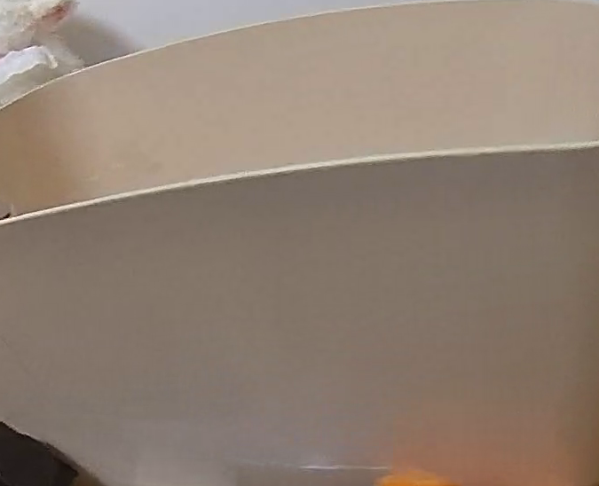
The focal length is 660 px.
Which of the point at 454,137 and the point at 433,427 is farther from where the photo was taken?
the point at 454,137

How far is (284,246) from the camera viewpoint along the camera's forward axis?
0.425ft

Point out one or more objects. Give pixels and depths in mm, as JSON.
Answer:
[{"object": "white plush toy", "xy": [0, 29], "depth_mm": 572}]

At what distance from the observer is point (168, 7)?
648 mm

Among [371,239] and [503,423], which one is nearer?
[371,239]

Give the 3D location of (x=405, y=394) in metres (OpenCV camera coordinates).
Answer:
(0.024, 0.034, 0.147)

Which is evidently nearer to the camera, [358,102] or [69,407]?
[69,407]

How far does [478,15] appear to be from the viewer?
11.11 inches

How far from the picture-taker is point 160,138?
354 mm

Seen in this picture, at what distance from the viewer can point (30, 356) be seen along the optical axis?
16.8 centimetres

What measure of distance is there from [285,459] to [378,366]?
0.151ft

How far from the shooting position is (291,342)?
144 mm

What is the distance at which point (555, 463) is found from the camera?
153mm

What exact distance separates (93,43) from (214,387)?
61.9 centimetres

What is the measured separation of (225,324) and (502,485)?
0.279 feet

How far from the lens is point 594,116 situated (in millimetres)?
256

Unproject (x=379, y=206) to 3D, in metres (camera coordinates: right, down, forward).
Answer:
(0.014, -0.007, 0.120)

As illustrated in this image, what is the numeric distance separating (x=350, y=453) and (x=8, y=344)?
0.098 metres
